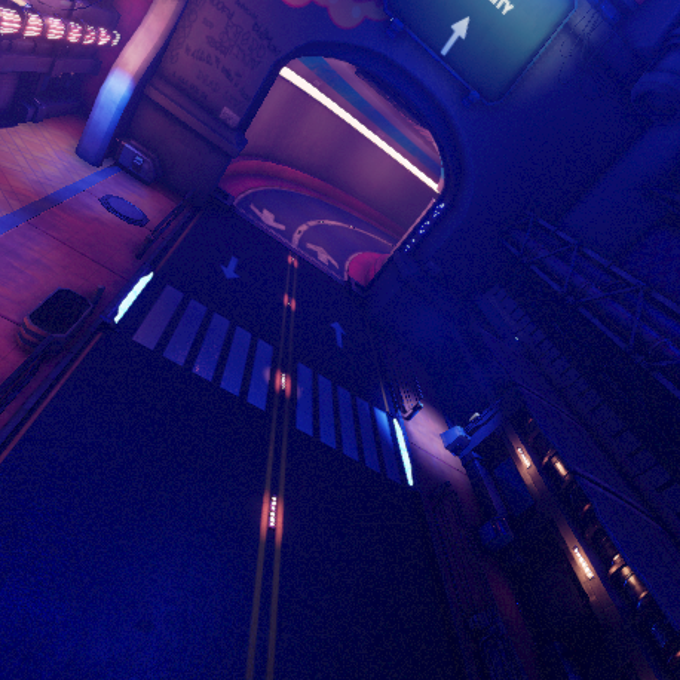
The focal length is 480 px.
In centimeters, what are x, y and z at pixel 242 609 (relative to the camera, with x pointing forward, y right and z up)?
(1008, -218, -600)

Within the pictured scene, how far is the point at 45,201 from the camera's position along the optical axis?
17.2 metres

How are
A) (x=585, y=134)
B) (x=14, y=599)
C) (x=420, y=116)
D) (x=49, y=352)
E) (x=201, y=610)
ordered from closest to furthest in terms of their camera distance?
1. (x=14, y=599)
2. (x=201, y=610)
3. (x=49, y=352)
4. (x=585, y=134)
5. (x=420, y=116)

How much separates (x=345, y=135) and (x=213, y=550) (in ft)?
165

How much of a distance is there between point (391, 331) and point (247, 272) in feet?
35.9

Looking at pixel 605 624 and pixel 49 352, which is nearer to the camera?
pixel 49 352

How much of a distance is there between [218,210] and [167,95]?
6.91 metres

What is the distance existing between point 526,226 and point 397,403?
13.8 metres

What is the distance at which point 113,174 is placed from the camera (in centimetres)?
2293

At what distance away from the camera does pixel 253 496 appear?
12.9 metres

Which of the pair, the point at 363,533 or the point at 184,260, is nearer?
the point at 363,533

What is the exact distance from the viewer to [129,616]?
27.8ft

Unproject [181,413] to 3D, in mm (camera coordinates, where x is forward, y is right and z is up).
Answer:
(13600, -4687, -2195)

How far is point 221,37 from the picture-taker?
2362 centimetres

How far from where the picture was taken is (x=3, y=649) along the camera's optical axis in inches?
272

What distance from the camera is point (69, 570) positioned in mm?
8392

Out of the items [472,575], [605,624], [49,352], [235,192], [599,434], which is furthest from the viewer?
[235,192]

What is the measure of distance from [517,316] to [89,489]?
2228cm

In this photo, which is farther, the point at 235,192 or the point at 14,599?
the point at 235,192

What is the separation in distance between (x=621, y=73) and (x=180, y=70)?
2198 cm

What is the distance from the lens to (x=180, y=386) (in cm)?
1447

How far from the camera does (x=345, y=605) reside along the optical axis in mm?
12049

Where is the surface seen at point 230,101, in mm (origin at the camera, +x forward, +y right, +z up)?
(24913, -5714, 12184)
